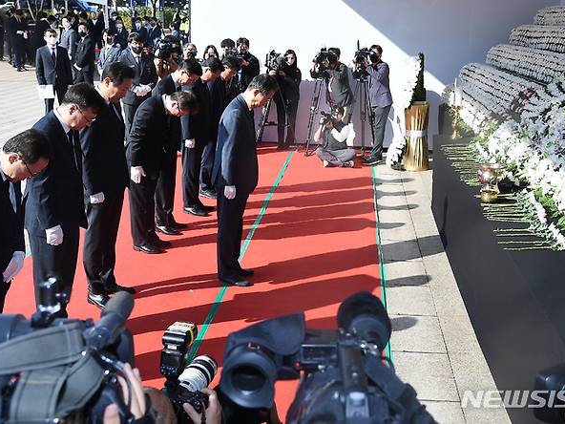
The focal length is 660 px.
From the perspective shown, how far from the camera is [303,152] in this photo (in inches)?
469

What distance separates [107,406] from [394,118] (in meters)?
10.8

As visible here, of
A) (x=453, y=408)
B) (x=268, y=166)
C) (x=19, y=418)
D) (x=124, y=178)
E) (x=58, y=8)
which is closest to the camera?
(x=19, y=418)

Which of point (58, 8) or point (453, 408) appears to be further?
point (58, 8)

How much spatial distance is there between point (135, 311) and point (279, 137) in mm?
7010

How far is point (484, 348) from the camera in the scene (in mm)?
4808

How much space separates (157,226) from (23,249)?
3420mm

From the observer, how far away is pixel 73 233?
4614 mm

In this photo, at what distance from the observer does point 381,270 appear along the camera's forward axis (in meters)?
6.56

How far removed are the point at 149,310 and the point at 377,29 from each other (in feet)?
25.2

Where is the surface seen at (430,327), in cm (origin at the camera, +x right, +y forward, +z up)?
(120, 534, -93)

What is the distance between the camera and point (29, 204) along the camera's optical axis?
4425 mm

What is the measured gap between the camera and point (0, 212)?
3719 millimetres

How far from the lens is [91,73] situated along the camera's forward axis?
16.2 metres

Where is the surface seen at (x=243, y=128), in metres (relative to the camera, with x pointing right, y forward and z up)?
(-0.33, 5.67, 0.72)

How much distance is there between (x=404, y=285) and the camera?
20.3 ft

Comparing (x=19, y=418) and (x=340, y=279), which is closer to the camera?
(x=19, y=418)

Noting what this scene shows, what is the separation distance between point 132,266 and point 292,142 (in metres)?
6.44

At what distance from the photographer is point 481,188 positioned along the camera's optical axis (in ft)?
18.8

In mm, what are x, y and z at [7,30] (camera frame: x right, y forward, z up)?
(-9611, 22931, 6346)

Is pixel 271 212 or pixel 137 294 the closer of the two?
pixel 137 294

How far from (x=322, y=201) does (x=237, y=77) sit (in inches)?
140

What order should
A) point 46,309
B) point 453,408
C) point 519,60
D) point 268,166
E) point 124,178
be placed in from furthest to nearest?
point 268,166 → point 519,60 → point 124,178 → point 453,408 → point 46,309
